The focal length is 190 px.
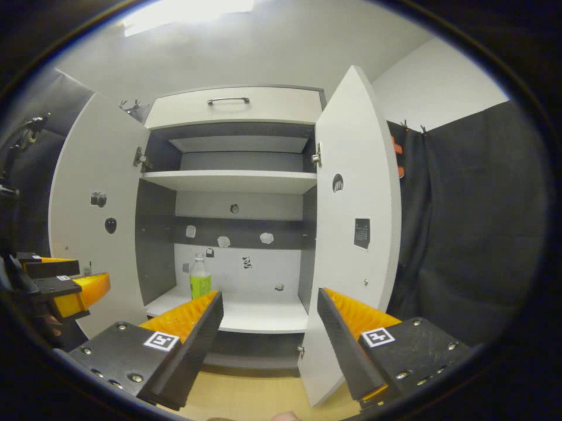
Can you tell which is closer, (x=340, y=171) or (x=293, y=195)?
(x=340, y=171)

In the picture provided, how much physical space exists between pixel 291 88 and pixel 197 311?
2.016 ft

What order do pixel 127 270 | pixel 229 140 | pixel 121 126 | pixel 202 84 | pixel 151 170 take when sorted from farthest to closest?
pixel 202 84 → pixel 229 140 → pixel 151 170 → pixel 127 270 → pixel 121 126

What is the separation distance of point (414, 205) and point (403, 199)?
93 millimetres

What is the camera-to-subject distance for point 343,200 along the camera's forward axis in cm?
29.3

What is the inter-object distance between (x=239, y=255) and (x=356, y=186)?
0.568 meters

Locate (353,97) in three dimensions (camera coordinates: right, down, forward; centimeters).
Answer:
(11.6, -19.8, 22.5)

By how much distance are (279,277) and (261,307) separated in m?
0.161

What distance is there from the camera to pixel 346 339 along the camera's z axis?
0.073 metres

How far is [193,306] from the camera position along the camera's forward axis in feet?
0.346

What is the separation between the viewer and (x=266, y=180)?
48.5 centimetres

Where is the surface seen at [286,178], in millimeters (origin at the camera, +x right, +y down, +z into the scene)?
(14, -92, 459)

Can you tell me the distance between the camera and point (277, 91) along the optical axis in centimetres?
44.4

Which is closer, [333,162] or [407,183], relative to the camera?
[333,162]

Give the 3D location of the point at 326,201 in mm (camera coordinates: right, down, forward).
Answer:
(94, -21, 373)

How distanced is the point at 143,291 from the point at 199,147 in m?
0.603

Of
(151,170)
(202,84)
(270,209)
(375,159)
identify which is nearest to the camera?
(375,159)

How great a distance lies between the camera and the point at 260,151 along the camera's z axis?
705mm

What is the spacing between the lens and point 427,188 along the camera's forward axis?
85.1 cm

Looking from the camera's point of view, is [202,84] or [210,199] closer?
[210,199]

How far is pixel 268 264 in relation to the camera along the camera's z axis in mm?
702

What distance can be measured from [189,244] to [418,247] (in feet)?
3.851

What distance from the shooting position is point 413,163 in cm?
85.7
